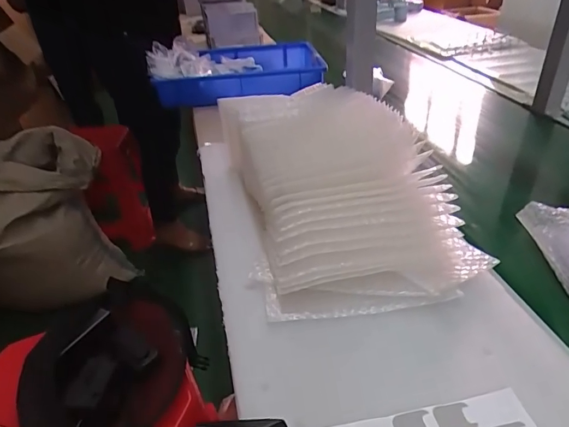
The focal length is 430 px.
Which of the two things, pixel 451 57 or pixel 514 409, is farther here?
pixel 451 57

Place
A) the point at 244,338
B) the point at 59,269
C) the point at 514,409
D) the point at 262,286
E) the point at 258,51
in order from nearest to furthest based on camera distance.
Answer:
the point at 514,409 < the point at 244,338 < the point at 262,286 < the point at 258,51 < the point at 59,269

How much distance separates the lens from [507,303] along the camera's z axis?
0.452 meters

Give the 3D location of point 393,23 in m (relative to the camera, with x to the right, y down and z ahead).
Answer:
(0.446, -0.774, 1.739)

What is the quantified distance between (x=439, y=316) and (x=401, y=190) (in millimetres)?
153

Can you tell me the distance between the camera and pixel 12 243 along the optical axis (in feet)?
4.281

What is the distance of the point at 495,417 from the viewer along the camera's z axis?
367mm

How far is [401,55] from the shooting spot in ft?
4.950

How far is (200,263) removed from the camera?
1674mm

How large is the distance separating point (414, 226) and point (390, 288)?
0.077 m

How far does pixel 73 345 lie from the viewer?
0.635 m

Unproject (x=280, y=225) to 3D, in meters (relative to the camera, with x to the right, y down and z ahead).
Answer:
(-0.005, 0.013, 0.488)

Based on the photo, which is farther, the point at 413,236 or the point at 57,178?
the point at 57,178

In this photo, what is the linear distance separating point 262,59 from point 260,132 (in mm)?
715

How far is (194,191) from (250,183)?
1.469m

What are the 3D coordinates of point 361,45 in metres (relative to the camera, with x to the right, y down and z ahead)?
(0.152, -0.331, 0.842)

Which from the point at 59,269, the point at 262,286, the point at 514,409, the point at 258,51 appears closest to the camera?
the point at 514,409

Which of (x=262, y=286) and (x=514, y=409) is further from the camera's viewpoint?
(x=262, y=286)

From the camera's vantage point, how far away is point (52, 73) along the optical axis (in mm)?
2348

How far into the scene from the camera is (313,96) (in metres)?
0.703

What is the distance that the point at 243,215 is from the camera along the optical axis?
0.649 meters

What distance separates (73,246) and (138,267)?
0.359 meters

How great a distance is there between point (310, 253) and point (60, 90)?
7.771 feet
